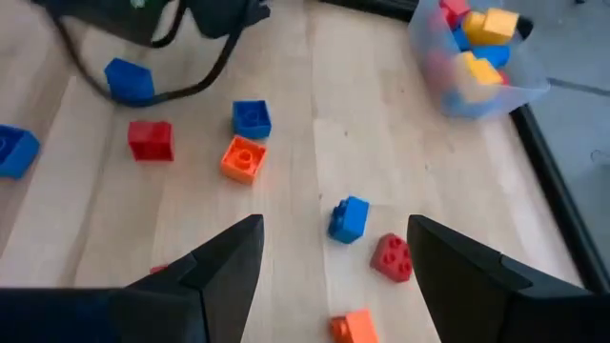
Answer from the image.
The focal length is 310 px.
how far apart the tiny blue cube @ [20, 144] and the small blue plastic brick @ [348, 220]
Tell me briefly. Somewhere around 25.6 centimetres.
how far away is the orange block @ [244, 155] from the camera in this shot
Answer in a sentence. It's about 27.6 centimetres away.
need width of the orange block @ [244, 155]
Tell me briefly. Close to 3.3 centimetres.
